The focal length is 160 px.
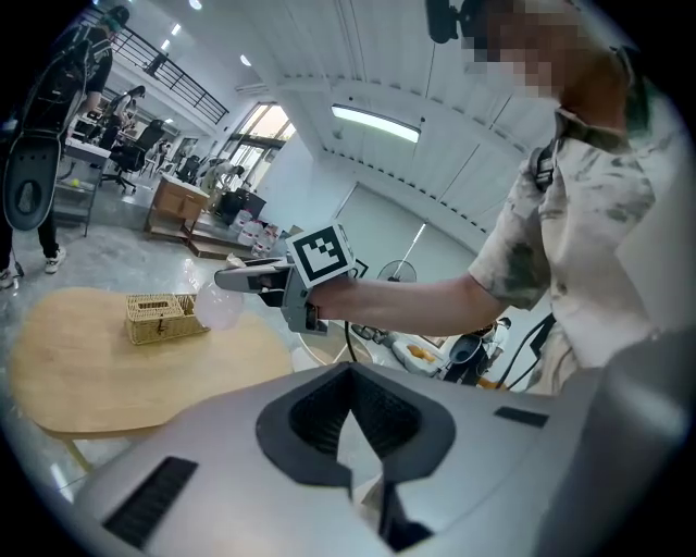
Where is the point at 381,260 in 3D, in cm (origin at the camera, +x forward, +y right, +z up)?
(365.1, 73.4, 41.3)

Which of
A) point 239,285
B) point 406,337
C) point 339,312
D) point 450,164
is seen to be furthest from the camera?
point 406,337

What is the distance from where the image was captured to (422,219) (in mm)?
3477

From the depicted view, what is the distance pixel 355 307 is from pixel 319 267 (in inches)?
3.39

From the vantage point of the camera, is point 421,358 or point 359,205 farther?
point 359,205

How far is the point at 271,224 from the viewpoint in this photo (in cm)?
362.6

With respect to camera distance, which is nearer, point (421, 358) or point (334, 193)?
point (421, 358)

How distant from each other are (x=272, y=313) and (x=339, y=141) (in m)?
3.688

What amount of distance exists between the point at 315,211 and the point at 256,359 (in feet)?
12.320

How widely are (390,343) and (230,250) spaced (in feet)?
11.437

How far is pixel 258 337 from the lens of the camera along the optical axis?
2.409ft

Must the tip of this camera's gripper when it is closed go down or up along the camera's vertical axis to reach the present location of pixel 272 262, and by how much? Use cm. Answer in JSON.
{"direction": "up", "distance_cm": 7.9}

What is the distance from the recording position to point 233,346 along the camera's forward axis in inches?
23.11

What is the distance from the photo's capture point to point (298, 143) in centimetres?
374.6

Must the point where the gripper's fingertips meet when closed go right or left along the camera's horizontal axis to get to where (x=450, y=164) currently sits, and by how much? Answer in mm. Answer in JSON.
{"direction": "right", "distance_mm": 1558}

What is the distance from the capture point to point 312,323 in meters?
0.243

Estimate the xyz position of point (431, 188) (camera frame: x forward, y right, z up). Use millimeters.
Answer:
(2898, 1682, 1841)

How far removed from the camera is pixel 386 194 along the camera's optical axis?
345.3 cm

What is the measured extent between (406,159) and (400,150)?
0.714 feet

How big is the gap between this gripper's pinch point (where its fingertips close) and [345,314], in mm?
140

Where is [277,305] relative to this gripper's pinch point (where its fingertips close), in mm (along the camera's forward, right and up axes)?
(123, -114, 14)

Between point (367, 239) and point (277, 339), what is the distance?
127.54 inches

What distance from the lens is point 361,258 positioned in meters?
3.723

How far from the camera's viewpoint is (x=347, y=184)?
142.60 inches

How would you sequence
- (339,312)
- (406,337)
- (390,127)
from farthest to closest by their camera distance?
1. (406,337)
2. (390,127)
3. (339,312)

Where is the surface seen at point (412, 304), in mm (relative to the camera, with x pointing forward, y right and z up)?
(238, 97, -38)

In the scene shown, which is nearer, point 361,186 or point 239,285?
point 239,285
